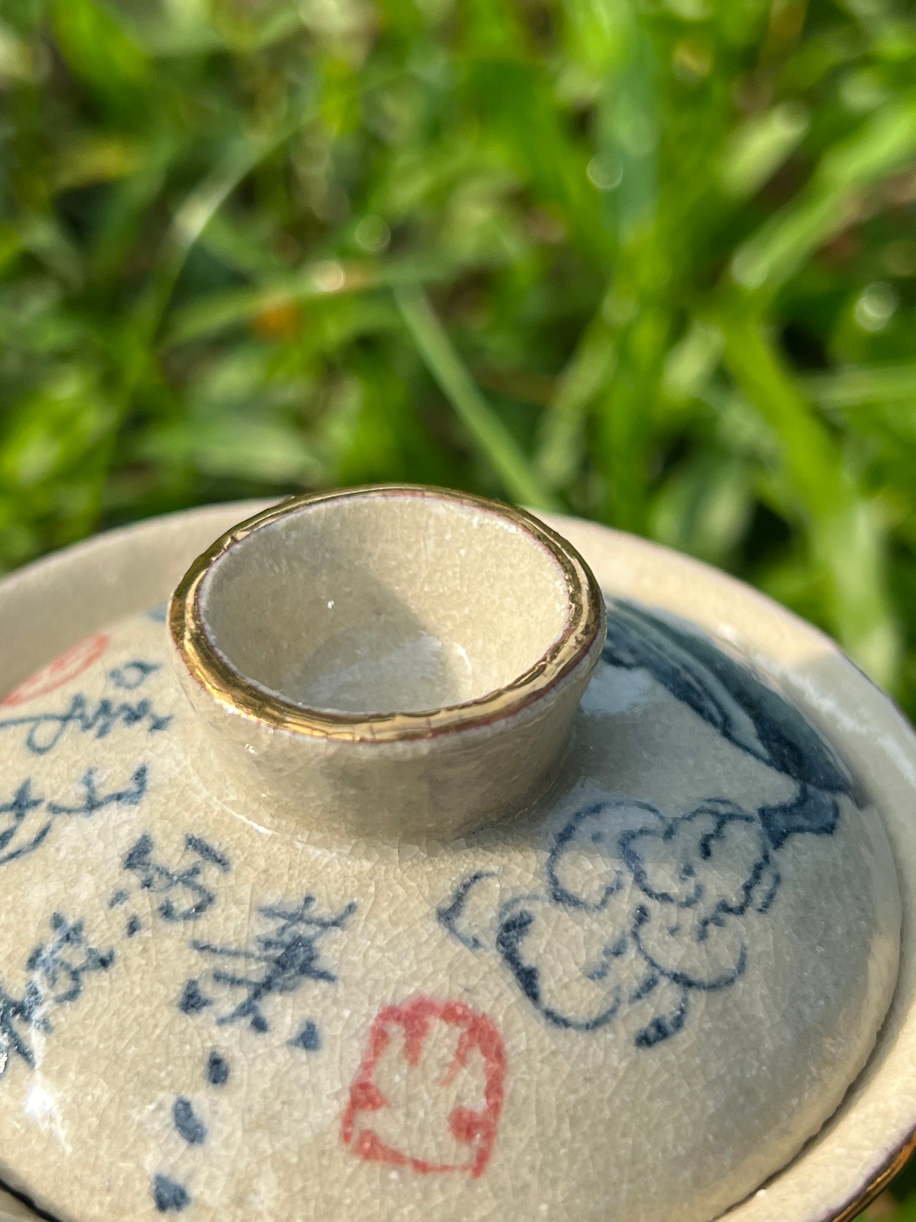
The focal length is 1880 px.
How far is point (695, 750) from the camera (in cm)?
15.5
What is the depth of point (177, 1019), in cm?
13.7
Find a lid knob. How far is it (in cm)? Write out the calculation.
Position in the image: (389, 658)
Edge pixels: (173, 643), (595, 661)
Apparent size = √((595 − 173)² + (661 − 643)²) = 422 px
True size ≈ 3.4 cm
Depth = focal length × true size / apparent size = 1880 × 3.4 / 422 = 15.1 cm
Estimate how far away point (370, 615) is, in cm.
16.3
